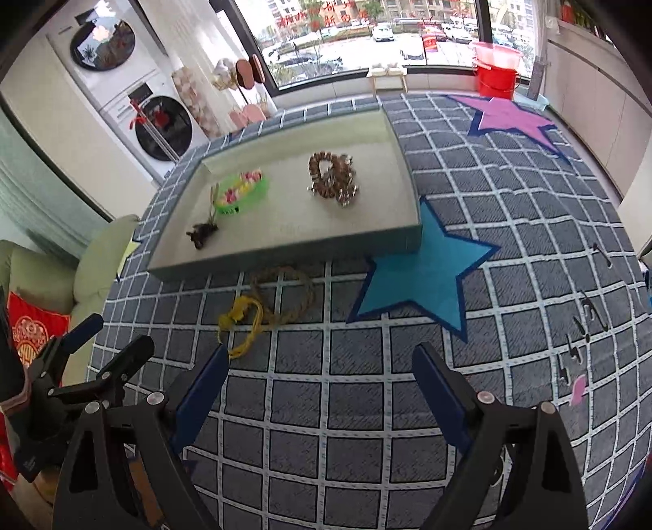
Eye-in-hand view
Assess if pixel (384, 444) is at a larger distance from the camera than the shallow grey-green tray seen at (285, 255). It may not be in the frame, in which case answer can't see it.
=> No
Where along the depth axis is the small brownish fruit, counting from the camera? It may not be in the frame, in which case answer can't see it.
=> can't see it
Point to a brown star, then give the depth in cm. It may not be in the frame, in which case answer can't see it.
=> can't see it
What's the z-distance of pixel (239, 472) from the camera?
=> Approx. 13.6cm
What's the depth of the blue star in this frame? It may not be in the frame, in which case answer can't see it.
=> Approx. 18.5cm
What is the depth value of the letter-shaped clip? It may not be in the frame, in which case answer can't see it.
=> can't see it
